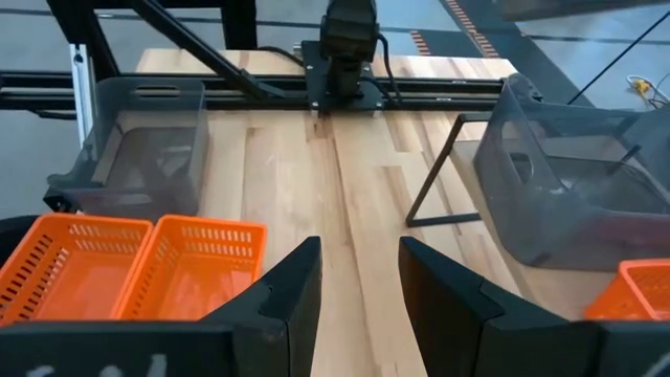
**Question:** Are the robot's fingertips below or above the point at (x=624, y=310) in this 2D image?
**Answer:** Above

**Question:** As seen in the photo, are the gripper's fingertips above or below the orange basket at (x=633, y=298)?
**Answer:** Above

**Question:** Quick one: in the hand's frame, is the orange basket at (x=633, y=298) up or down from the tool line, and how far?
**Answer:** Down 6.9 centimetres

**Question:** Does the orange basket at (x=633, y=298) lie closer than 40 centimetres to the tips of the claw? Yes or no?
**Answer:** Yes

